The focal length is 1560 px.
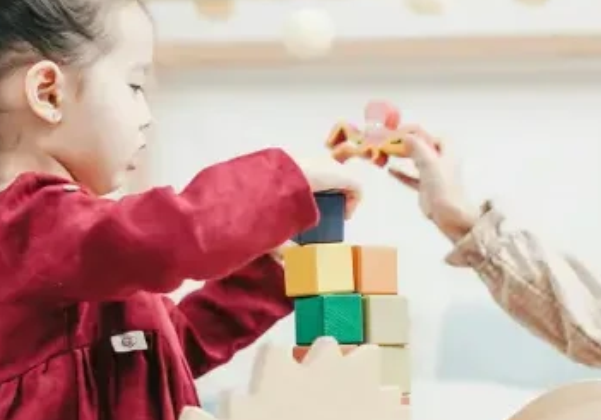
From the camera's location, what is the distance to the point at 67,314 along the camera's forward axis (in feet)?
3.11

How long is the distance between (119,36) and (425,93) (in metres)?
0.98

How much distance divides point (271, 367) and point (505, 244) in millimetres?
646

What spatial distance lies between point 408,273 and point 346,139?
946 millimetres

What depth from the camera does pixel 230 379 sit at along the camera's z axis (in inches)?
77.0

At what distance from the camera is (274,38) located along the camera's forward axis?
202cm

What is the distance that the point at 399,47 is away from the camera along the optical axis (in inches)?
73.0

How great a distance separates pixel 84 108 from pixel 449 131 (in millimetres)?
1013

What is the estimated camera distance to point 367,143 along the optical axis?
1059mm

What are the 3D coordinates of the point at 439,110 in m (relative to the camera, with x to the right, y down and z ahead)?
(0.18, -0.13, 1.97)

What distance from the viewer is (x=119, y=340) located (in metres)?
0.95

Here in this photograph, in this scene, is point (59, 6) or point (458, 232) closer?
point (59, 6)

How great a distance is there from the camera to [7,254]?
917 millimetres

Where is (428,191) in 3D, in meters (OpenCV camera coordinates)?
(0.11, -0.02, 1.32)

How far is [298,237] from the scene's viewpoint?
3.32ft

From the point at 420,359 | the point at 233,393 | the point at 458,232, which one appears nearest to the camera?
the point at 233,393

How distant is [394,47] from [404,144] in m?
0.70

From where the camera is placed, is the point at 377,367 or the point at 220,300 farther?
the point at 220,300

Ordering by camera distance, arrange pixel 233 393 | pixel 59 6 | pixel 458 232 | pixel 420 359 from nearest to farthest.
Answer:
1. pixel 233 393
2. pixel 59 6
3. pixel 458 232
4. pixel 420 359

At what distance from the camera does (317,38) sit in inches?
65.5

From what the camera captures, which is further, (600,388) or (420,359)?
(420,359)

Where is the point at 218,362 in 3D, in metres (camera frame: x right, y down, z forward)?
(-0.06, 0.11, 1.11)

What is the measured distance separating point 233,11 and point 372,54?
17 cm
